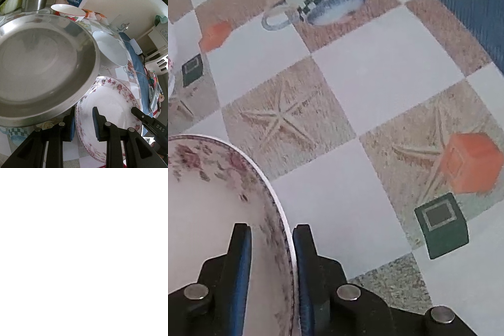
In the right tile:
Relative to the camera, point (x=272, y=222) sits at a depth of 12.5 centimetres.
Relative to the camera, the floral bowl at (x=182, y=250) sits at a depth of 15.2 centimetres.
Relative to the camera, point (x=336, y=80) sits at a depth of 16.5 centimetres.
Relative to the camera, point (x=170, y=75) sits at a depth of 17.4 centimetres.
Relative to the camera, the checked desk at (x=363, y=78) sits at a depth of 16.1 centimetres.
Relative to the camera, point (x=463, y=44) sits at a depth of 15.1 centimetres.
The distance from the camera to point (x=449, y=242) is 12.8 centimetres.
